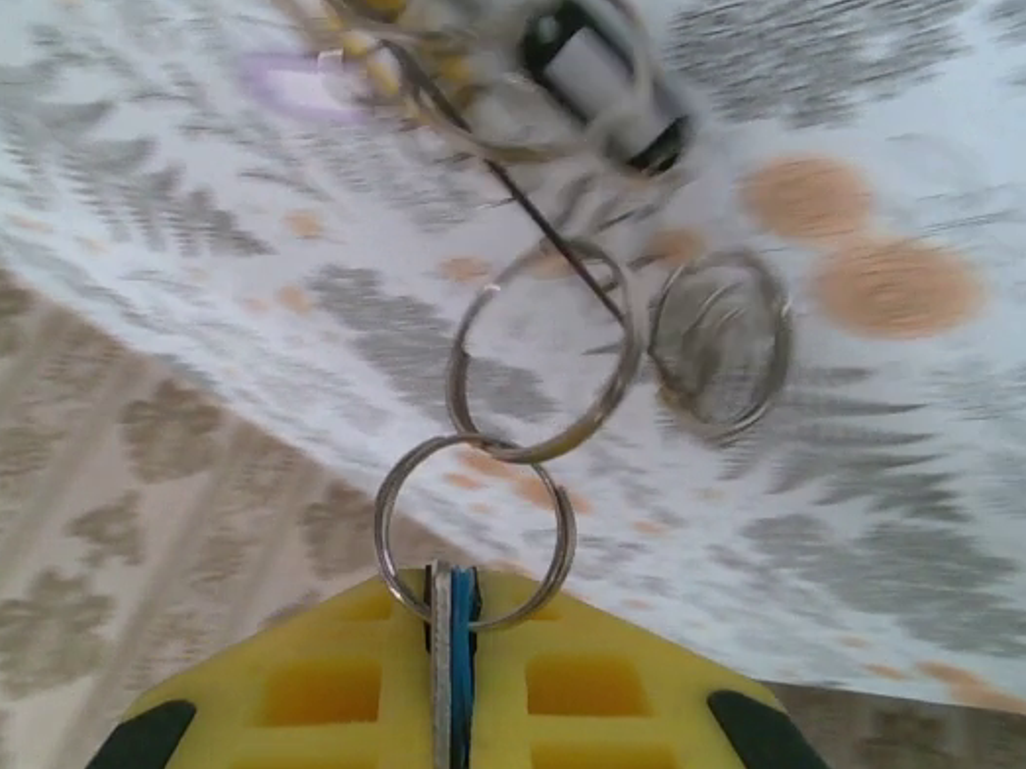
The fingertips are 13 centimeters off the table.
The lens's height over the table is 15 centimeters.
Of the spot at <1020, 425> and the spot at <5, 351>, the spot at <1020, 425> is lower.
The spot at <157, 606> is 12 centimeters above the table.
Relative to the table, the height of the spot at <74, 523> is 10 centimeters.
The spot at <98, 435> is 5 centimeters above the table.
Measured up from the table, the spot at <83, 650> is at 16 centimeters.
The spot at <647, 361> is 0 centimeters above the table.
